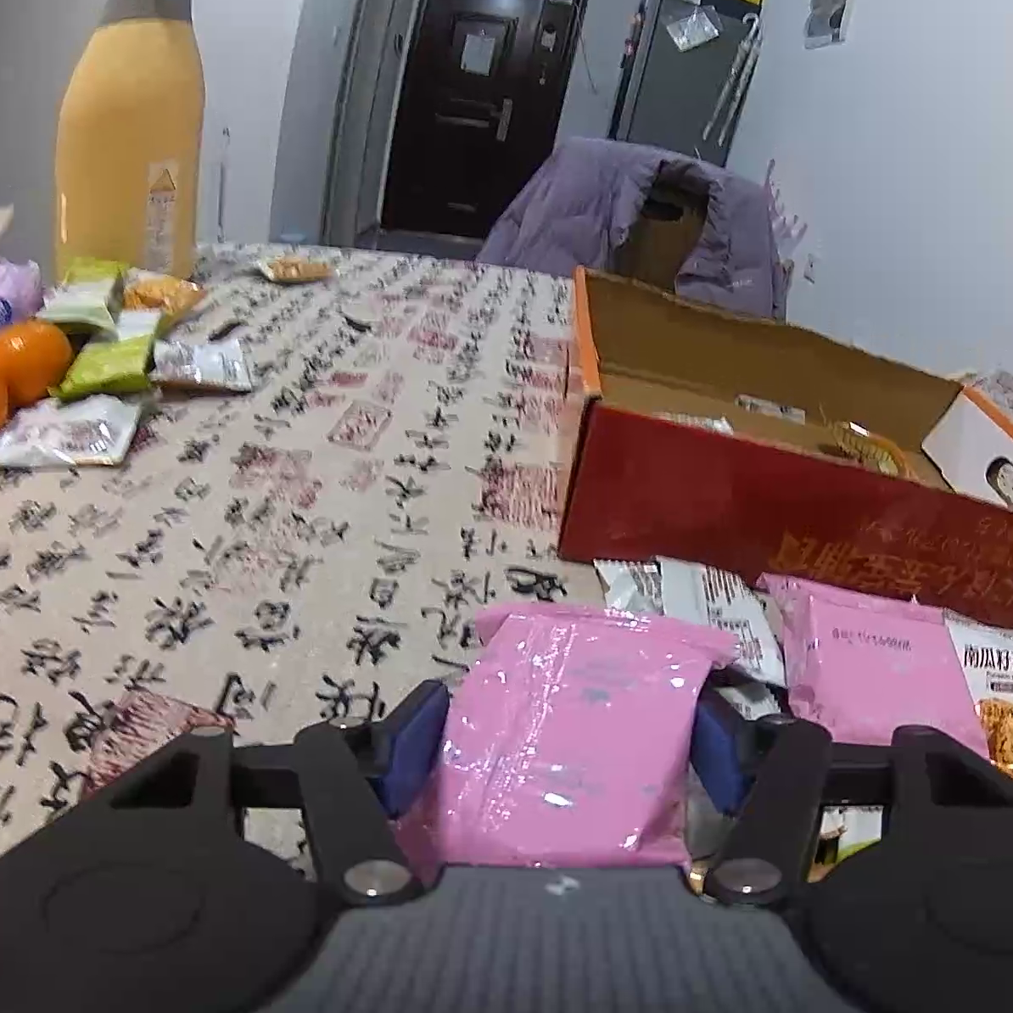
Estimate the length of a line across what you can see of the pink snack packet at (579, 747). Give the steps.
Actual size ≈ 5.1 cm
Edge pixels: (446, 720), (687, 770)
Size in pixels = √((687 − 446)² + (770 − 720)²) = 246 px
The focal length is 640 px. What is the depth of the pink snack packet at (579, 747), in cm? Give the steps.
Depth = focal length × actual size / size in pixels = 640 × 5.1 / 246 = 13.3 cm
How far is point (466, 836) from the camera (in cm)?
10.9
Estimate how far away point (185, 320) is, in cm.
39.2
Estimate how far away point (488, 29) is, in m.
3.385
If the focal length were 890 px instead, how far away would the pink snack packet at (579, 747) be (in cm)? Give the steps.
Depth = focal length × actual size / size in pixels = 890 × 5.1 / 246 = 18.5 cm
